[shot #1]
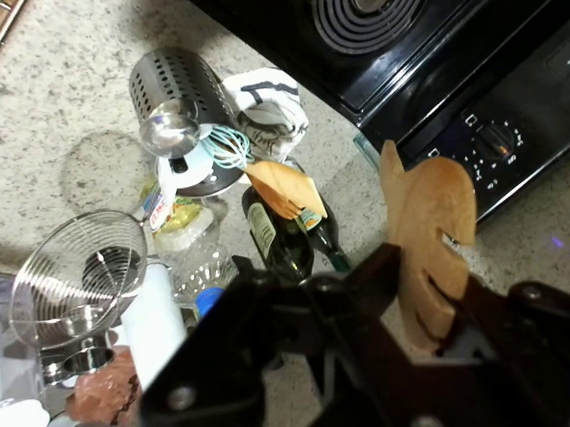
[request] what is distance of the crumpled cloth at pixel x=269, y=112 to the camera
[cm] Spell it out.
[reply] seventy centimetres
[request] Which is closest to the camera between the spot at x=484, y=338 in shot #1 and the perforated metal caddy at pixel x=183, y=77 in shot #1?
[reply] the spot at x=484, y=338 in shot #1
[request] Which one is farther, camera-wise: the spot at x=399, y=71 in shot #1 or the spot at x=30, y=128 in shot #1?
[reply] the spot at x=399, y=71 in shot #1
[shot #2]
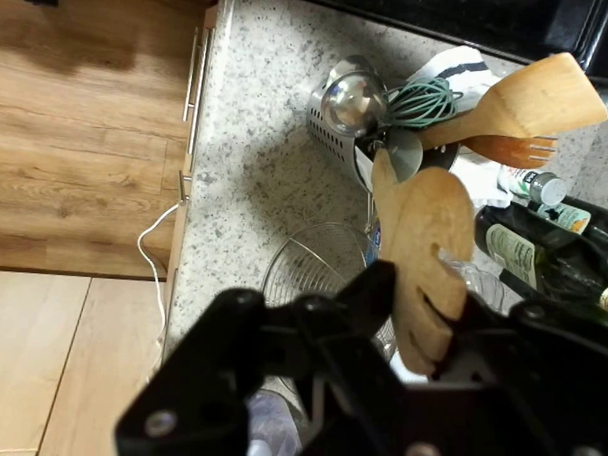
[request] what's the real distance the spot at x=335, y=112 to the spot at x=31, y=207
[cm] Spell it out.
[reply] one hundred thirty-two centimetres
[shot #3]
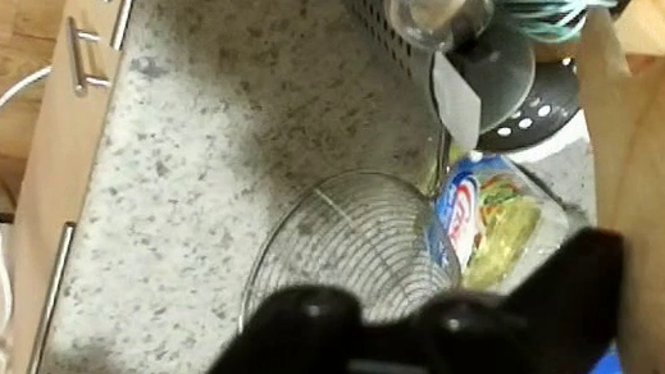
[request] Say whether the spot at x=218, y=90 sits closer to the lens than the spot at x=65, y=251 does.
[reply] yes
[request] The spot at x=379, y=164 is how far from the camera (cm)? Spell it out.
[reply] seventy-seven centimetres
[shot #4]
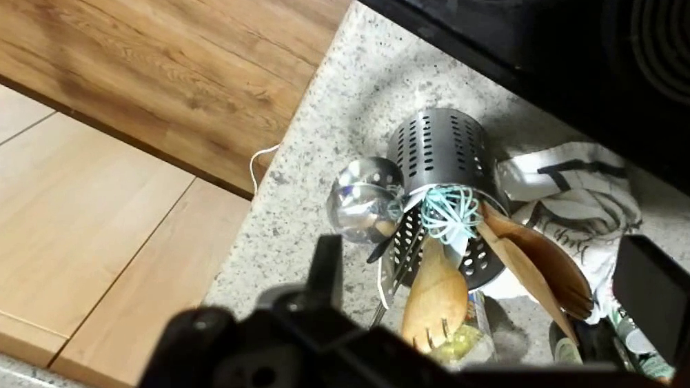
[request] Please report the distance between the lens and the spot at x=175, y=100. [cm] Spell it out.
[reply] one hundred fifty-six centimetres
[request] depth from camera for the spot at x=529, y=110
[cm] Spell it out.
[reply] fifty-four centimetres
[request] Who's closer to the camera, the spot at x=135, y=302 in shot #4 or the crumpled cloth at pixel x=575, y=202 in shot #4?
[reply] the crumpled cloth at pixel x=575, y=202 in shot #4
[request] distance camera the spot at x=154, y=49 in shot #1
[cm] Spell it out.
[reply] sixty centimetres
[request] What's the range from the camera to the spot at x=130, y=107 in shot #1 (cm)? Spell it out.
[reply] sixty-five centimetres
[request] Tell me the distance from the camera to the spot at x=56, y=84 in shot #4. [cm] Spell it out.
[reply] one hundred fifty-eight centimetres
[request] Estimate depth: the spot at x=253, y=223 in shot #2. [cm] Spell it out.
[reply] sixty-five centimetres
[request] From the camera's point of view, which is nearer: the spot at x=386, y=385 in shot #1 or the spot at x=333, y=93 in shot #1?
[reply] the spot at x=386, y=385 in shot #1
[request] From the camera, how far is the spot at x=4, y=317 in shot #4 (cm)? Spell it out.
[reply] ninety-seven centimetres
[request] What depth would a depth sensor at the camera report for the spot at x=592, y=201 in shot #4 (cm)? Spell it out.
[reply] fifty-four centimetres
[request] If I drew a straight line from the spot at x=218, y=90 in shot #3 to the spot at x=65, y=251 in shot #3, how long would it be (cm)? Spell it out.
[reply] twenty-one centimetres
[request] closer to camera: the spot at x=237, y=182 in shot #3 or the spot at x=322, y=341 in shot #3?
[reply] the spot at x=322, y=341 in shot #3
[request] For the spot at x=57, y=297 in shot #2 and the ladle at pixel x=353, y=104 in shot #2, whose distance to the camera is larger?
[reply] the spot at x=57, y=297 in shot #2
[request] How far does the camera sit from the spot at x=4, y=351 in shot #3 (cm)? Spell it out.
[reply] one hundred twenty-nine centimetres
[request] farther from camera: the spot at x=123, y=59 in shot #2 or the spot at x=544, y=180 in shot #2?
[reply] the spot at x=123, y=59 in shot #2
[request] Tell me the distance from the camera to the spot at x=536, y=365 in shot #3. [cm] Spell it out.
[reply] eleven centimetres
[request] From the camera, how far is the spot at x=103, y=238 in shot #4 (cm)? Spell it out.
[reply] one hundred twenty-one centimetres
